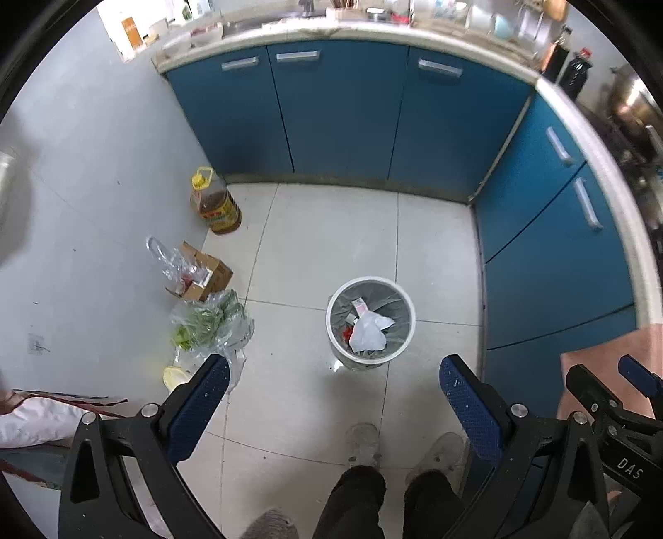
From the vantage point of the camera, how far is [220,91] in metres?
0.62

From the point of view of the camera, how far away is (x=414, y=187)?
104.0cm

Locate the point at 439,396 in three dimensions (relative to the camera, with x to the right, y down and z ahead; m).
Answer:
(0.400, 0.434, 0.821)

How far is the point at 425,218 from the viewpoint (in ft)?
3.51

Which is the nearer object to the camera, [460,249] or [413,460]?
[413,460]

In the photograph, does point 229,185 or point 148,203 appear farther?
point 229,185

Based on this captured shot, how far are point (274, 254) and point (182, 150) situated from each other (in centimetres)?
60.4

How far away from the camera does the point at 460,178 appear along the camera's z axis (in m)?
0.90

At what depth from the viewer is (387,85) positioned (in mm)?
578

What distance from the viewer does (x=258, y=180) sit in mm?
1143

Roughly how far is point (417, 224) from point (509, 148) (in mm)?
537

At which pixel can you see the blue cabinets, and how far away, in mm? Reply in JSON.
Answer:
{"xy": [340, 112], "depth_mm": 711}

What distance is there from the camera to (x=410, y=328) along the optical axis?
66.3 cm

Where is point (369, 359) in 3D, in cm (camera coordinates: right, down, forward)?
(9.8, 20.8, 64.6)

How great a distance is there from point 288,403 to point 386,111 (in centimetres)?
107.1

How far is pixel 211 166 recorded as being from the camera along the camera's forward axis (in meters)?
1.03

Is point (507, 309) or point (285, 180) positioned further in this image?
point (285, 180)

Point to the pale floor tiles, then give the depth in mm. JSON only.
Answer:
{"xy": [332, 232], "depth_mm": 1066}

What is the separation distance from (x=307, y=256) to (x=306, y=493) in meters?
0.97
